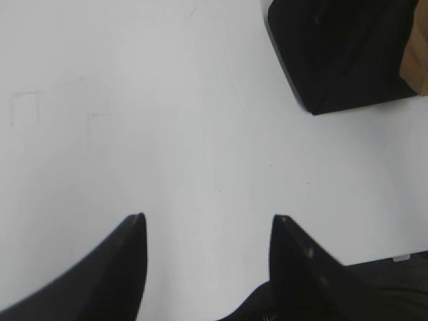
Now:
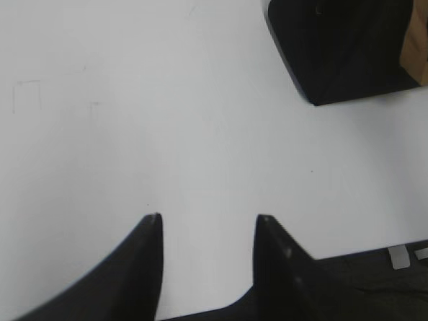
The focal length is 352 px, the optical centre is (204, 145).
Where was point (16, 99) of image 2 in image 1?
[17, 111]
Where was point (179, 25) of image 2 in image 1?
[178, 32]
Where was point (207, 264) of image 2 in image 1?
[204, 276]
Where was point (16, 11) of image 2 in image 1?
[14, 19]
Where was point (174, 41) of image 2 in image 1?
[172, 49]
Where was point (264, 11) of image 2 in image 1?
[264, 16]
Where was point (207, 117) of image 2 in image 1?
[206, 127]
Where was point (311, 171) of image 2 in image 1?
[308, 182]
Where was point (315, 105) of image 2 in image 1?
[314, 114]
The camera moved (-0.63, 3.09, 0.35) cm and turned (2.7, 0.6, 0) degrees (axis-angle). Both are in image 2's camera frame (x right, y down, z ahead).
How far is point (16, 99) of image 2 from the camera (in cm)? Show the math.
Same point in image 1: (17, 111)
Lens distortion: small
Without the rotation = (17, 111) rotated by (-2.7, -0.6, 0) degrees = (13, 128)
Parallax in y = 128 - 99 = 29 px
Pixels from centre = 128 - 145 = -17 px
Depth = (focal length * move down - pixels from centre * move ahead) / parallax = (352 * 3.09 - (-17) * 0.35) / 29 = (1087.68 - (-5.95)) / 29 = 1093.63 / 29 = 37.7 cm
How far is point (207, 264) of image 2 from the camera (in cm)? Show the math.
Same point in image 1: (204, 276)
Lens distortion: small
Without the rotation = (204, 276) rotated by (-2.7, -0.6, 0) degrees = (200, 295)
Parallax in y = 295 - 264 = 31 px
Pixels from centre = 295 - 145 = 150 px
Depth = (focal length * move down - pixels from centre * move ahead) / parallax = (352 * 3.09 - 150 * 0.35) / 31 = (1087.68 - 52.5) / 31 = 1035.18 / 31 = 33.4 cm
